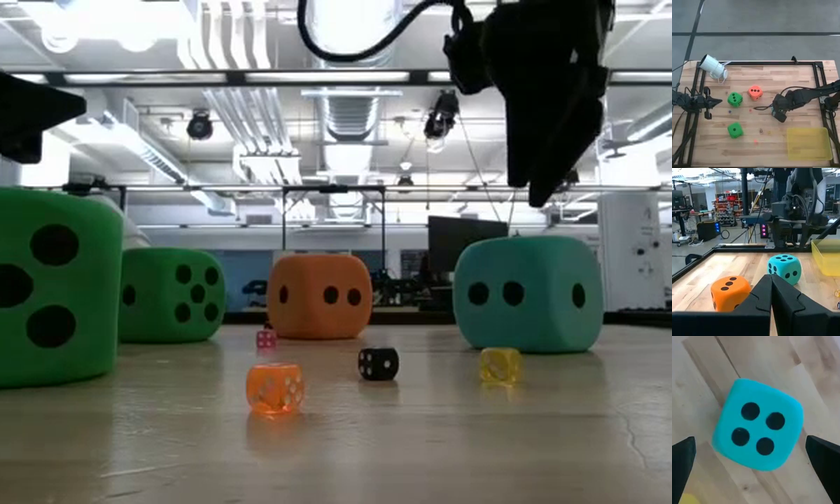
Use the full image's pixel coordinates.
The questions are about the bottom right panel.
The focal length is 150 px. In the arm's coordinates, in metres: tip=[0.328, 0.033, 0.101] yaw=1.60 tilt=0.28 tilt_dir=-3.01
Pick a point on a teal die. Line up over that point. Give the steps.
Teal die: pixel (756, 424)
Going straight down, the gripper lands at: (753, 436)
Offset right in the picture ≈ 0.003 m
Offset up in the picture ≈ 0.010 m
Picture right, in the arm's axes = (cos(yaw), sin(yaw)) = (cos(1.60), sin(1.60)) = (-0.029, 1.000)
Picture up, in the arm's axes = (-sin(yaw), cos(yaw)) = (-1.000, -0.029)
Move = offset right * picture right + offset up * picture up = 0.003 * (-0.029, 1.000) + 0.010 * (-1.000, -0.029) = (-0.010, 0.003) m
Goal = tip + move = (0.328, 0.033) + (-0.010, 0.003) = (0.318, 0.036) m
Length of the move = sqrt((-0.010)^2 + 0.003^2) = 0.010 m
Already lined up (within 0.02 m)? 0.010 < 0.02, so yes
